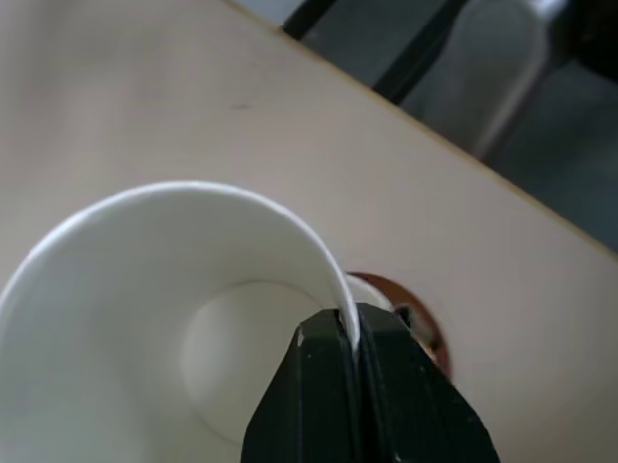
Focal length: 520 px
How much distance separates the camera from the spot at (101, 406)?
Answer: ~111mm
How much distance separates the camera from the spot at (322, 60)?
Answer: ~323mm
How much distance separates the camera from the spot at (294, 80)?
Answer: ~323mm
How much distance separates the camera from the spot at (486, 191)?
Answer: ~281mm
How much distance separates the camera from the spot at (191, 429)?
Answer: ~136mm
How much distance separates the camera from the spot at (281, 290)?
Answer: ~145mm
